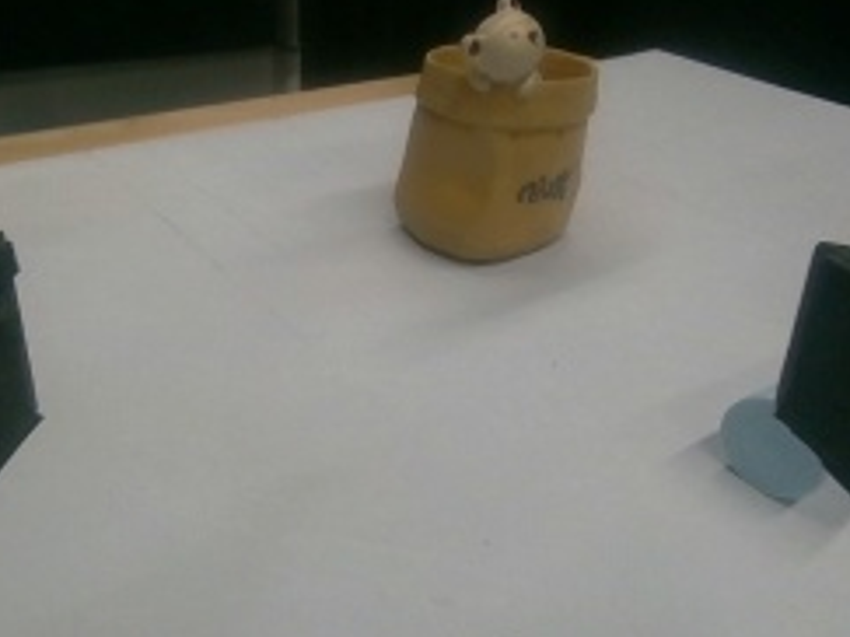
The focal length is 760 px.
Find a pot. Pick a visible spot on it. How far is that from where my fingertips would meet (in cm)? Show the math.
Where the fingertips would meet: at (402, 283), depth ≈ 10.8 cm
Pot: at (498, 152), depth ≈ 30.4 cm
Forward = object depth - fingertip depth = 30.4 - 10.8 = 19.6 cm
Right of the fingertips ≈ 4.7 cm
Down from the fingertips ≈ -6.1 cm
Straight-line distance = √(forward² + right² + down²) = √(19.6² + 4.7² + (-6.1)²) = 21.1 cm
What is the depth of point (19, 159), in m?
0.419
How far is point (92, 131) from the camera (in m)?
0.477
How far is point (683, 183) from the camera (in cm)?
42.7
